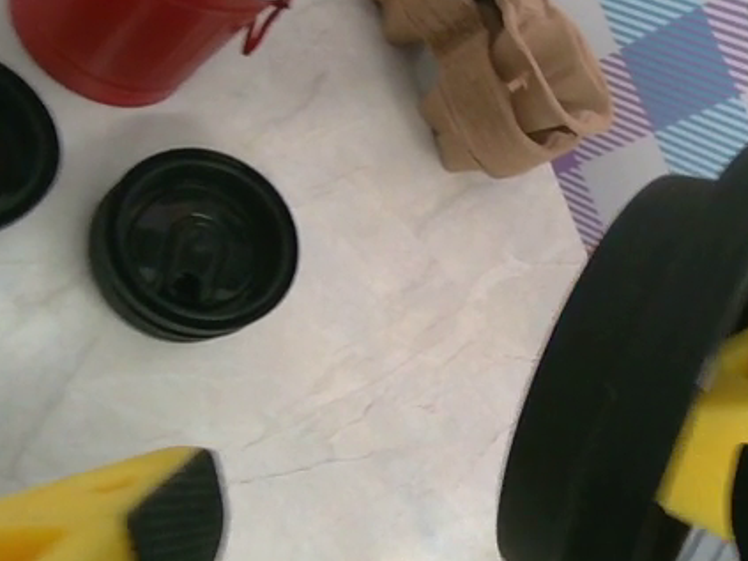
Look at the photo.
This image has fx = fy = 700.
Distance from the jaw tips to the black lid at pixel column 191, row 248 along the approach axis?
The black lid at pixel column 191, row 248 is 8.7in ahead.
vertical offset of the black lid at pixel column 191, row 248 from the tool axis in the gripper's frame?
Go 3.3in down.
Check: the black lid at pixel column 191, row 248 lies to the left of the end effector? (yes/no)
yes
